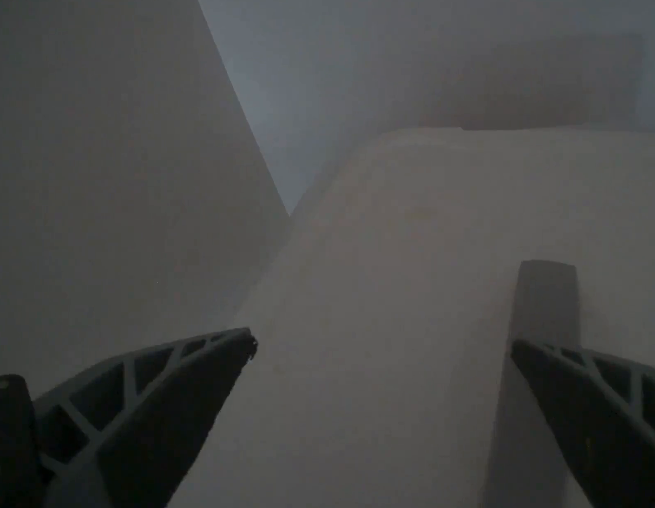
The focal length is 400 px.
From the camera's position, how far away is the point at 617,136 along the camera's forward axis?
23.6cm

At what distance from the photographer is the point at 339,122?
50.8 cm

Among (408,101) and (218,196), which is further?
(218,196)

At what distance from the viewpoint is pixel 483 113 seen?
1.443ft

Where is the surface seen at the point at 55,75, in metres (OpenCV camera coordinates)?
(-0.223, -0.140, 0.303)

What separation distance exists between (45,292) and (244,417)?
228 millimetres

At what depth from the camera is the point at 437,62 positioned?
1.365ft

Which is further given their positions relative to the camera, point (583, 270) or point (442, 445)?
point (583, 270)

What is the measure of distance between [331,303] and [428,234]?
0.223ft

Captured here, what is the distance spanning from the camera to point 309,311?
210mm

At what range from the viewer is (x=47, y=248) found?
31.0 centimetres

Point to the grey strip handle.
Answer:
(546, 305)

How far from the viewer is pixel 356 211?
258mm

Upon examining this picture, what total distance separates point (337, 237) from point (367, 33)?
29.4cm

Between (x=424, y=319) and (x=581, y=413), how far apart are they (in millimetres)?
112

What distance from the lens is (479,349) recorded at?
16.9 centimetres

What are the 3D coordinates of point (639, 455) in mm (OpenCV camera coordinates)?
(53, 36, 58)

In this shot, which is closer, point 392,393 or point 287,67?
point 392,393
